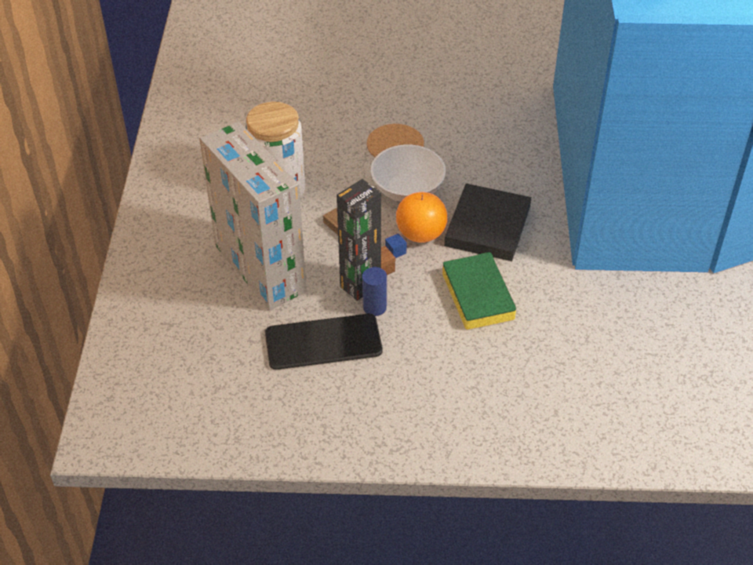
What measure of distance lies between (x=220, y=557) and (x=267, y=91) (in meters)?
0.889

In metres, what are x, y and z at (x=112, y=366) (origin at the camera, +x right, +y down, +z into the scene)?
(-0.359, 0.115, 1.612)

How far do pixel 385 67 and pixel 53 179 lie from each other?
0.593 metres

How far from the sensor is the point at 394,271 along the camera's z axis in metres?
1.727

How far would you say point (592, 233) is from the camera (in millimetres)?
1674

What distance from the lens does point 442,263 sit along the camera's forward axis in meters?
1.707

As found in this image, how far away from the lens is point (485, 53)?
2.079 m

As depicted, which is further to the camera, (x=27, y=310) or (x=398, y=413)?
(x=27, y=310)

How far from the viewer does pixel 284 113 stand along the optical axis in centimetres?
174.5

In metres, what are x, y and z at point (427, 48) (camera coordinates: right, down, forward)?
(0.089, -0.413, 2.090)

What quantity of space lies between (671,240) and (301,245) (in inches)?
20.57

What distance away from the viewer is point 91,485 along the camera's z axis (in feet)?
4.965

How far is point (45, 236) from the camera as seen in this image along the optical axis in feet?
6.359

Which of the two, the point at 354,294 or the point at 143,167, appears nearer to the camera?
the point at 354,294

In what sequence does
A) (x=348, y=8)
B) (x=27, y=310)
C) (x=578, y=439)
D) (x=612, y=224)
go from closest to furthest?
(x=578, y=439) < (x=612, y=224) < (x=27, y=310) < (x=348, y=8)

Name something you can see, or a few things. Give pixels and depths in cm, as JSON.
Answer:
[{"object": "phone", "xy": [323, 341], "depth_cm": 163.0}, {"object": "coaster", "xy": [393, 137], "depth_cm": 192.3}]

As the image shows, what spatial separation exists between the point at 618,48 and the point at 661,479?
0.537 meters

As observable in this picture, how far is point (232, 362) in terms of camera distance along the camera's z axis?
5.302ft
